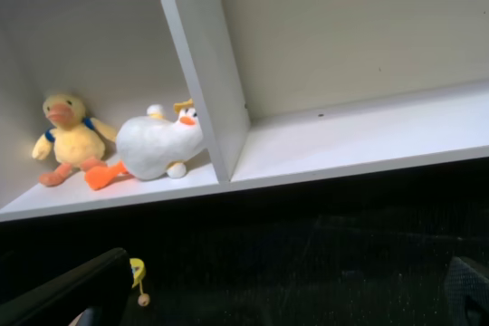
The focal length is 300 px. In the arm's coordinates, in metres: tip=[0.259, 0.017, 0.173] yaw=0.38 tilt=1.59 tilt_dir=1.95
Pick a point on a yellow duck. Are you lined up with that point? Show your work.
Yellow duck: at (71, 136)
Spot straight below the gripper: below the image
Error right in the image ≈ -0.311 m
Error up in the image ≈ 0.321 m
Image right, in the arm's axes = (cos(yaw), sin(yaw)) = (cos(0.38), sin(0.38)) = (0.929, 0.371)
Image up, in the arm's axes = (-sin(yaw), cos(yaw)) = (-0.371, 0.929)
Move = error right * image right + error up * image up = -0.311 * (0.929, 0.371) + 0.321 * (-0.371, 0.929) = (-0.408, 0.183) m
Goal = tip + move = (0.259, 0.017) + (-0.408, 0.183) = (-0.149, 0.200) m
Distance to move = sqrt((-0.408)^2 + 0.183^2) = 0.447 m
Lined up (within 0.02 m)? 0.447 >= 0.02, so no
